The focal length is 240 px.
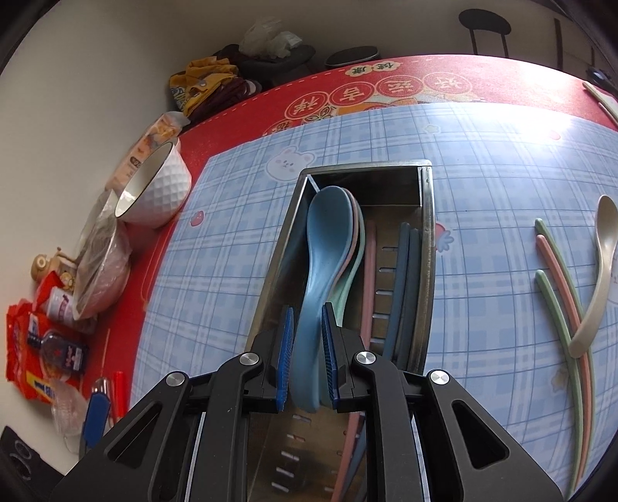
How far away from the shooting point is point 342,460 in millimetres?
104

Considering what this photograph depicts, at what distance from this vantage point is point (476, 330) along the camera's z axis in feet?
0.369

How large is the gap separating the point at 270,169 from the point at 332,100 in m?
0.152

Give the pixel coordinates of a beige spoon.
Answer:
(604, 277)

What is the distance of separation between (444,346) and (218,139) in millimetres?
456

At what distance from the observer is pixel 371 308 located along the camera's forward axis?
14.5 centimetres

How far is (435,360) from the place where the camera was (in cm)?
11.7

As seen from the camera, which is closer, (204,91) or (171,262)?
(171,262)

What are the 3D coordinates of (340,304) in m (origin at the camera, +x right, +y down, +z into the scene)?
(0.020, 0.027, 0.131)

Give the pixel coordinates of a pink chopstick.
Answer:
(370, 270)

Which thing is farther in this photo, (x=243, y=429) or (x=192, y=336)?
(x=192, y=336)

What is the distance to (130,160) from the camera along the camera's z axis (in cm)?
45.6

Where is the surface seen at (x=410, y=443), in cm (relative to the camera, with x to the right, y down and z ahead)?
(2.5, 4.4, 3.9)

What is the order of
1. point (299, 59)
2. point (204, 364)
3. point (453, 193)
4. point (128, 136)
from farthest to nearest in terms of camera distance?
point (299, 59)
point (128, 136)
point (204, 364)
point (453, 193)

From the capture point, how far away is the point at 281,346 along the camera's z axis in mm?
85

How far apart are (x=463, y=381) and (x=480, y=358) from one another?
0.017m

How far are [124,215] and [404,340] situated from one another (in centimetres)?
35.9

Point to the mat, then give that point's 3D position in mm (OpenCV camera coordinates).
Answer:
(232,251), at (-71, -5, 229)

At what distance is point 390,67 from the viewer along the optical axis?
286mm

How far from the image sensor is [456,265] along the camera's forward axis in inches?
5.33
